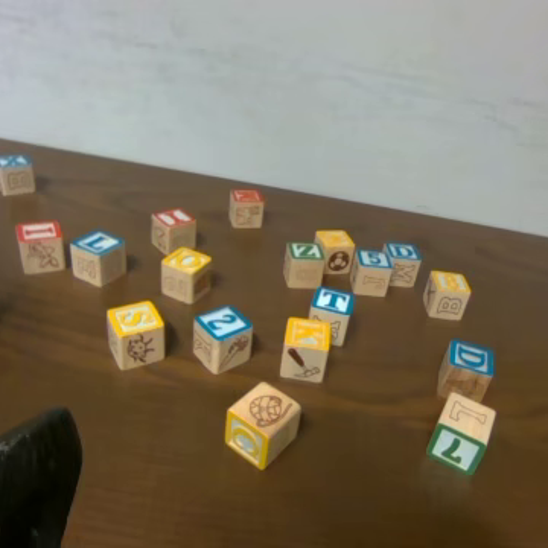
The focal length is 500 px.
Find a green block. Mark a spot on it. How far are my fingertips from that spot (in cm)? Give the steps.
Where the fingertips would meet: pixel (323, 453), depth ≈ 9.5 cm
Green block: pixel (455, 449), depth ≈ 29.4 cm
Forward = object depth - fingertip depth = 29.4 - 9.5 = 19.9 cm
Right of the fingertips ≈ 7.9 cm
Down from the fingertips ≈ 7.1 cm
Distance = √(forward² + right² + down²) = √(19.9² + 7.9² + 7.1²) = 22.6 cm
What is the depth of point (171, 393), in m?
0.314
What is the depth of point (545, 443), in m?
0.331
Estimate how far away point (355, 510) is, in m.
0.266
